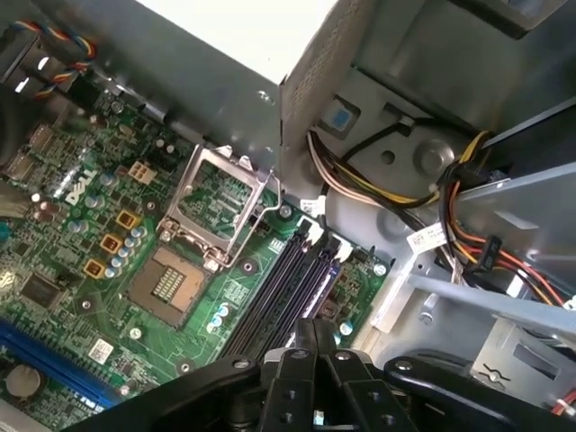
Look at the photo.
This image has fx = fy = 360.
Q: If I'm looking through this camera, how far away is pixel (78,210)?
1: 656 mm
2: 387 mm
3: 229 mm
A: 3
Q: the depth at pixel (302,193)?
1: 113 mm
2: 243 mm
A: 2
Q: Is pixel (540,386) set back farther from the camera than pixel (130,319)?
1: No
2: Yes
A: 1
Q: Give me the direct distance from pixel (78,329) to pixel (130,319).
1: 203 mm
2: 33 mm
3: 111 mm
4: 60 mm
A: 2
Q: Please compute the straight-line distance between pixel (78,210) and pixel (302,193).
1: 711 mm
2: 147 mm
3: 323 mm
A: 2
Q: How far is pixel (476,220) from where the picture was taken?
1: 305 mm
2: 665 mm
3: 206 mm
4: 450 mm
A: 3
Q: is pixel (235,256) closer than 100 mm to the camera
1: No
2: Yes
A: 1
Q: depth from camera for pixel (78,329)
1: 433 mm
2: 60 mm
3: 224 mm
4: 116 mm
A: 3
